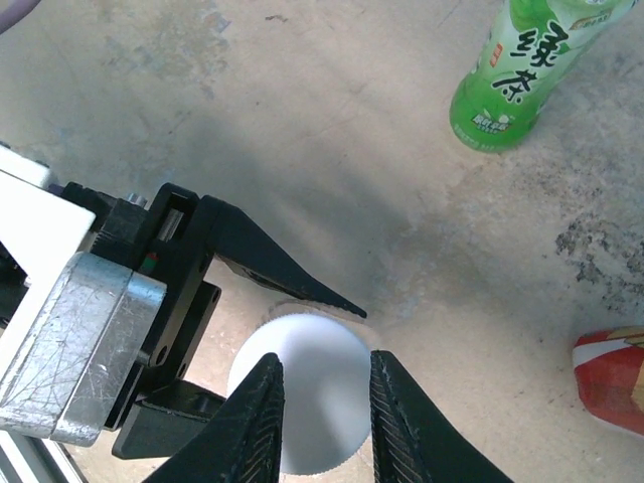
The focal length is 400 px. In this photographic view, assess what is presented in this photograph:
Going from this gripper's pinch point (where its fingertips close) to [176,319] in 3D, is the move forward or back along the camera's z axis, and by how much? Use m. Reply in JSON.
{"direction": "forward", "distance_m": 0.063}

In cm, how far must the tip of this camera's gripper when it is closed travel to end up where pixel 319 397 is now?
0.8

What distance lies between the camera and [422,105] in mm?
348

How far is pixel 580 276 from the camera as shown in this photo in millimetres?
303

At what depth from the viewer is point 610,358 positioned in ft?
0.794

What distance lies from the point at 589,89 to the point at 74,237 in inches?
16.06

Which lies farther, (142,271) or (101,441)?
(101,441)

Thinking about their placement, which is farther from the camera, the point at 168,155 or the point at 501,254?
the point at 168,155

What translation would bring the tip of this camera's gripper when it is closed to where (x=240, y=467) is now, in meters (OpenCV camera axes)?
(-0.013, 0.000, -0.040)

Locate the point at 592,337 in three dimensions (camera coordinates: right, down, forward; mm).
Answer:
(186, 68, 269)

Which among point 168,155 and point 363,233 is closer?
point 363,233

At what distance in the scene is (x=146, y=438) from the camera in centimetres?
14.2

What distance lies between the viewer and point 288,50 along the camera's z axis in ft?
1.216

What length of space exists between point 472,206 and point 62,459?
36.8cm

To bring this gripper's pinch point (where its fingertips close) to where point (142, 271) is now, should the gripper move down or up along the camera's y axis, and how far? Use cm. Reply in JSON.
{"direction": "up", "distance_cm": 2.0}

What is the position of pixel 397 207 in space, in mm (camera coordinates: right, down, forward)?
(62, -26, 325)

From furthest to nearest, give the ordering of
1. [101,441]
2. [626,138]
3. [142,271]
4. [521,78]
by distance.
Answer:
[626,138] > [101,441] > [521,78] > [142,271]

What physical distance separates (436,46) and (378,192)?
0.510ft

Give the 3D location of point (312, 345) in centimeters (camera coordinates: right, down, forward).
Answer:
(-0.3, 2.8, 10.3)

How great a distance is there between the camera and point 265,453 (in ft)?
0.247

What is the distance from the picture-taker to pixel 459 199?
1.063ft

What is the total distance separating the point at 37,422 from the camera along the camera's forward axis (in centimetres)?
8.5

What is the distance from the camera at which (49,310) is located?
8.8 cm

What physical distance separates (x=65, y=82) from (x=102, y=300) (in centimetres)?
38.2

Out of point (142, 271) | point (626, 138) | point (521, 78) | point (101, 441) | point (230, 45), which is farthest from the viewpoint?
point (230, 45)

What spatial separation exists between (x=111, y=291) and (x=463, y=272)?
0.269 metres

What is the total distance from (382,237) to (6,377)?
264 mm
